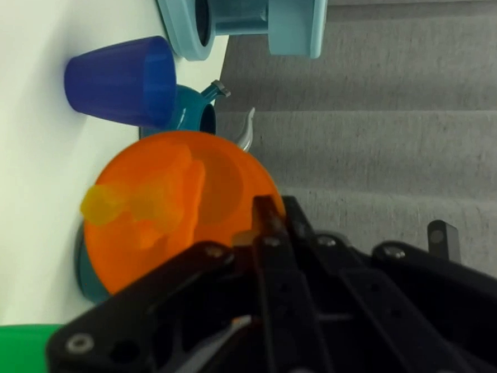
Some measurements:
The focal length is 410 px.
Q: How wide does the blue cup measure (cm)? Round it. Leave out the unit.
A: 6
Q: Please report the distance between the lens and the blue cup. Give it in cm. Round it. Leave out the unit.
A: 33
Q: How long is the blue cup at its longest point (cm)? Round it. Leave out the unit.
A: 10
